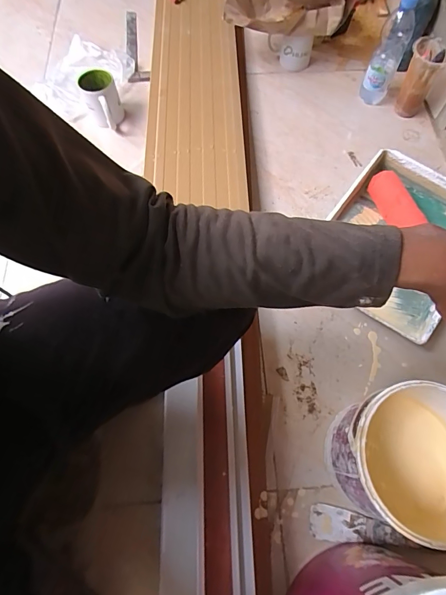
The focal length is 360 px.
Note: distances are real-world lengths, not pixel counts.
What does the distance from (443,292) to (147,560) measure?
56.5 centimetres

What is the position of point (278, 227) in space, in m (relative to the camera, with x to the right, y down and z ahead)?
(0.043, -0.055, 0.282)

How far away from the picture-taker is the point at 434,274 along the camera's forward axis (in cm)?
24.1

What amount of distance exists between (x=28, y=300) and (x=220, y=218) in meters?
0.265

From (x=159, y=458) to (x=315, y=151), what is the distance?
71.9 cm

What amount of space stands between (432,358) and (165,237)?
1.929ft

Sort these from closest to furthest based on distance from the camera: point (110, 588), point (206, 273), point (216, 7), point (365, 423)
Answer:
point (206, 273), point (365, 423), point (110, 588), point (216, 7)

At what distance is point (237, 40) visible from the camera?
2.914 ft

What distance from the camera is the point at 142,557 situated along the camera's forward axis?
21.97 inches

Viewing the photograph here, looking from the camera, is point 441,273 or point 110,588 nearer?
point 441,273

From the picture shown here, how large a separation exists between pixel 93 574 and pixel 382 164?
896 millimetres

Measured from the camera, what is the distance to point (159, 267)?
0.291m

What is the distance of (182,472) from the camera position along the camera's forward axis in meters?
0.546

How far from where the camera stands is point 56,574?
0.526 meters

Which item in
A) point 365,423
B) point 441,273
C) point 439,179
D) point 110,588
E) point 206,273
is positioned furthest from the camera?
point 439,179

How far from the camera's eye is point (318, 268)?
26.7 cm

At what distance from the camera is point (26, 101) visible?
235mm

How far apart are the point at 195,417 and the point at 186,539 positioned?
0.156 m

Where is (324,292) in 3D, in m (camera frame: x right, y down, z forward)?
(0.079, -0.004, 0.280)

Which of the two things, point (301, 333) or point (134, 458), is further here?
point (301, 333)

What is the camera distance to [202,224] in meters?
0.284

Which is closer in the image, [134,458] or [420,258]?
[420,258]

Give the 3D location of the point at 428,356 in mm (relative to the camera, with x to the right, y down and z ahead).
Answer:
(378, 107, 657)
